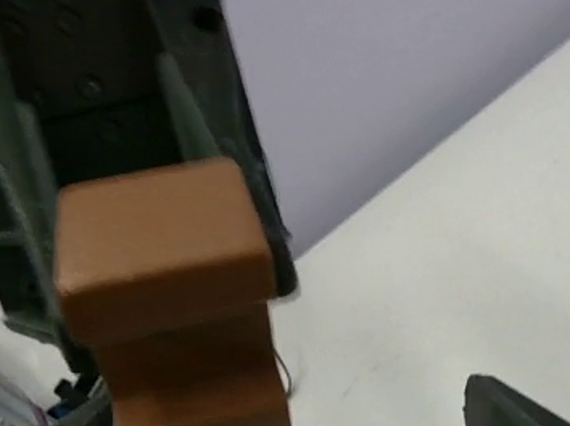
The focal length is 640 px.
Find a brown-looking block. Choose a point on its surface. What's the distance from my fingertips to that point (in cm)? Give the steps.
Where the fingertips would meet: at (312, 375), depth ≈ 14.9 cm
Brown-looking block: at (165, 264), depth ≈ 9.4 cm
Ahead = object depth − fingertip depth = 9.4 − 14.9 = -5.5 cm
Right of the fingertips ≈ -2.1 cm
Down from the fingertips ≈ -2.3 cm
Straight-line distance = √(ahead² + right² + down²) = √((-5.5)² + (-2.1)² + (-2.3)²) = 6.3 cm
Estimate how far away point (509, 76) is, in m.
0.777
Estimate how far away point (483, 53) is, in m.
0.756
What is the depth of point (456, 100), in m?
0.780
